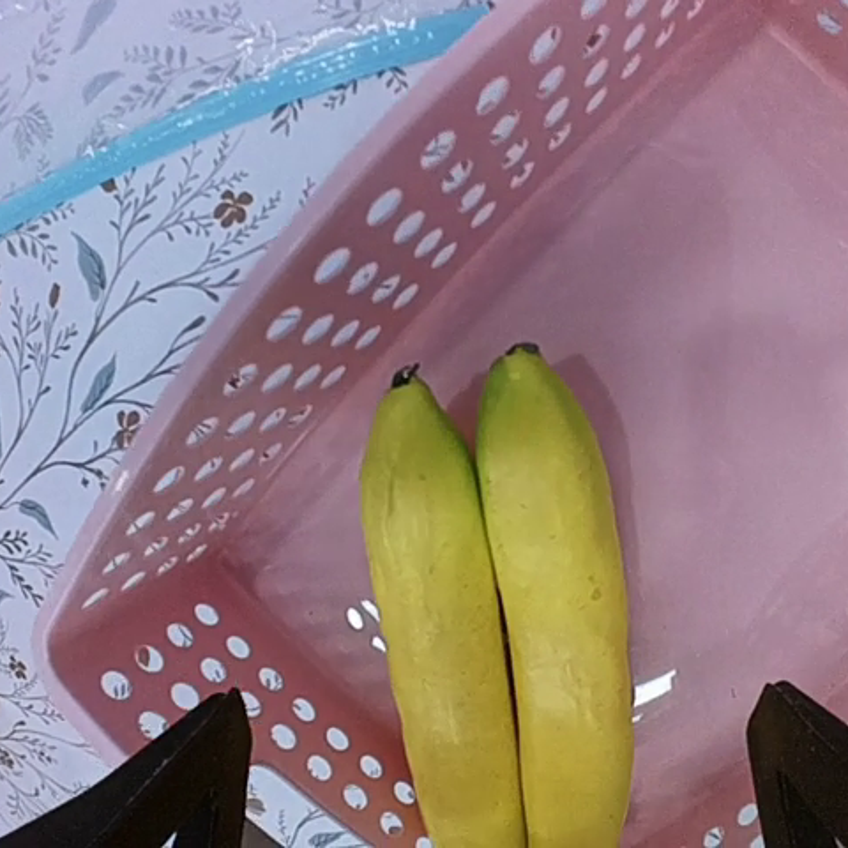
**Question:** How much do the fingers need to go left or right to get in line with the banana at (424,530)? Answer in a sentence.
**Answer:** I need to move sideways to line up with the banana at (424,530), and the move is 1.7 cm left.

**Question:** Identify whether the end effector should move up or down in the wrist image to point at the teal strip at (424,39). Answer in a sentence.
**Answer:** In this camera frame, the fingers aim at the teal strip at (424,39) once they move up.

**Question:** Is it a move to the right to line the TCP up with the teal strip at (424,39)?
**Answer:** No.

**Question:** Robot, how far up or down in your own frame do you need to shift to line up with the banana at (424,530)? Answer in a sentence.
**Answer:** For the arm to point straight at the banana at (424,530), its up/down shift in the gripper's own frame is 0.5 cm up.

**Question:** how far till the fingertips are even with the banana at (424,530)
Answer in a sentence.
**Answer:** Measured along the approach axis, the fingertips are short of the banana at (424,530) by 5.2 cm.

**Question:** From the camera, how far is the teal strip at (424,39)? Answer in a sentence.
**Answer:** The camera sees the teal strip at (424,39) at a depth of 17.0 cm.

